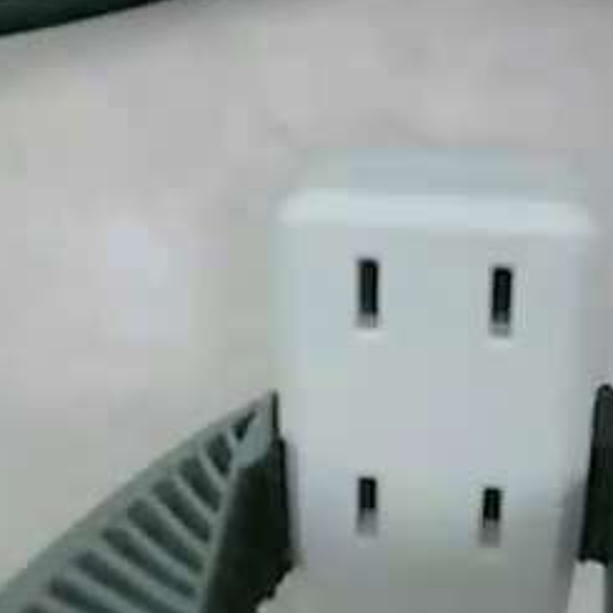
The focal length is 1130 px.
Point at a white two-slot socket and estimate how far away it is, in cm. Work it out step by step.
Location: (434, 271)
Opposite edges: (283, 421), (588, 415)
Size in the image = sqrt((588 - 283)^2 + (421 - 415)^2) = 305 px
True size: about 3.0 cm
Distance from the camera = focal length * true size / size in the image = 1130 * 3.0 / 305 = 11.1 cm
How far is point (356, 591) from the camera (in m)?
0.116
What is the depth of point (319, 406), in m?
0.110
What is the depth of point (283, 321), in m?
0.111
